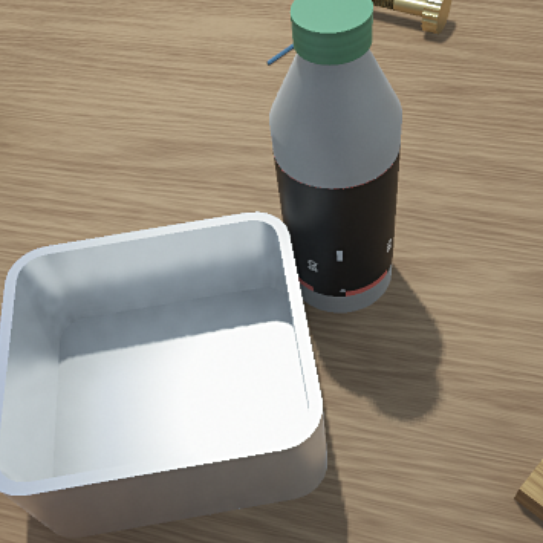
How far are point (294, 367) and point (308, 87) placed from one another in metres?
0.139

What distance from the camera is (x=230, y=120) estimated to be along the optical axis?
0.456 meters

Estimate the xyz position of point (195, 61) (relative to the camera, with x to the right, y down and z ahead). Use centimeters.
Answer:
(-5.5, -15.3, 49.9)

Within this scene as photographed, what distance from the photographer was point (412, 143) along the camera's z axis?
16.70 inches

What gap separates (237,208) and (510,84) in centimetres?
20.5

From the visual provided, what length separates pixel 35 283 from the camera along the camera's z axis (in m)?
0.329

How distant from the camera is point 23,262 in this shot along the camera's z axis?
319 mm

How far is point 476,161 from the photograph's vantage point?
16.08 inches

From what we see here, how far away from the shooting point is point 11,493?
24.9 centimetres

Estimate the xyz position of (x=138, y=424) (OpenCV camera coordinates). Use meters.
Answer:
(-0.065, 0.074, 0.321)

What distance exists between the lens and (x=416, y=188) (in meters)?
0.400

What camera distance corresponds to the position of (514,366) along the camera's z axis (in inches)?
12.62
